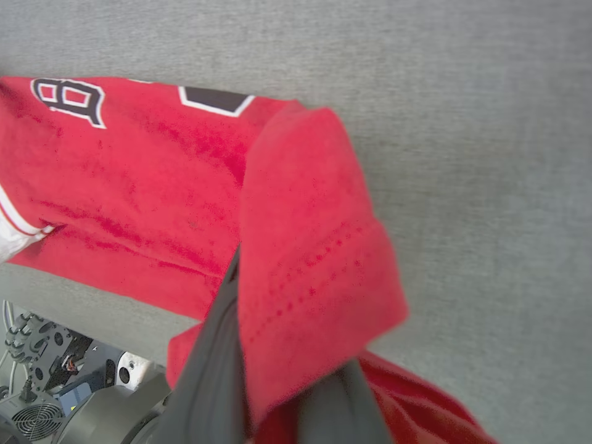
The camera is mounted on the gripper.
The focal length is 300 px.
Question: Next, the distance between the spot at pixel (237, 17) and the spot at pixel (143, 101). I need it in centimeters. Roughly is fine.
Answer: 7

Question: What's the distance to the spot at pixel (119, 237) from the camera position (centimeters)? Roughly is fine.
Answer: 17

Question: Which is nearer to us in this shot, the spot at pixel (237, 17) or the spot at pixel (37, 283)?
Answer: spot at pixel (237, 17)

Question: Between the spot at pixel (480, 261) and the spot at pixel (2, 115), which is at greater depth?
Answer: spot at pixel (2, 115)

